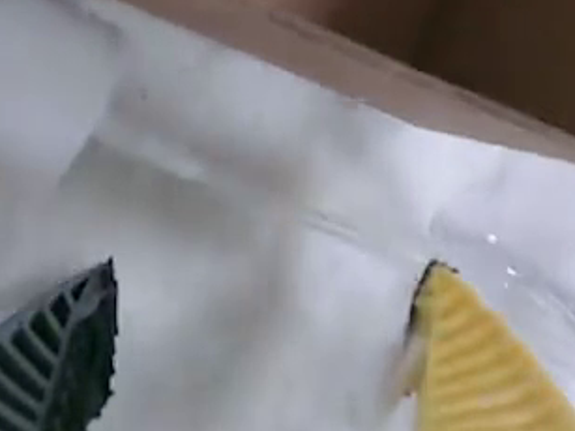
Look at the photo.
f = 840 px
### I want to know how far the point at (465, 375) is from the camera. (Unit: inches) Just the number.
4.4

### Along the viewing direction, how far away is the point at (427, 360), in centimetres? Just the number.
11.4

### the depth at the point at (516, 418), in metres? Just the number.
0.104

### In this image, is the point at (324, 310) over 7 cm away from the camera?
yes

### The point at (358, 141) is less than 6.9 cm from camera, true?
no

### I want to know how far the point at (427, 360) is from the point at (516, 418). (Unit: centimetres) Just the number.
1.4

